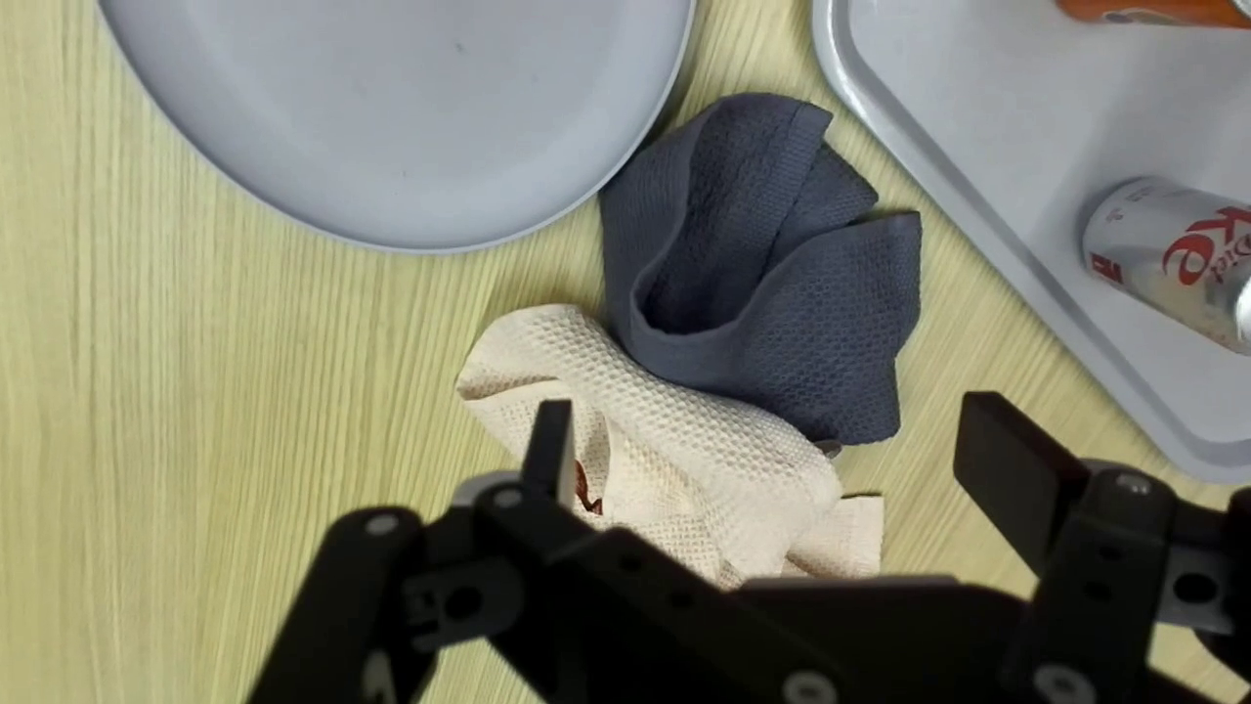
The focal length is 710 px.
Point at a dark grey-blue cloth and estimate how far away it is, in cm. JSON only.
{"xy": [766, 285], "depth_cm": 32.3}
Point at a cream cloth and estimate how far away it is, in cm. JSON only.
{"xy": [710, 477], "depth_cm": 35.2}
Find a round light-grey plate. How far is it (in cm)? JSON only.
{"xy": [423, 120], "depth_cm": 34.6}
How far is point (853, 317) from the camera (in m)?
0.358
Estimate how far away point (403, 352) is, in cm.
40.3
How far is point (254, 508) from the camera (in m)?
0.447
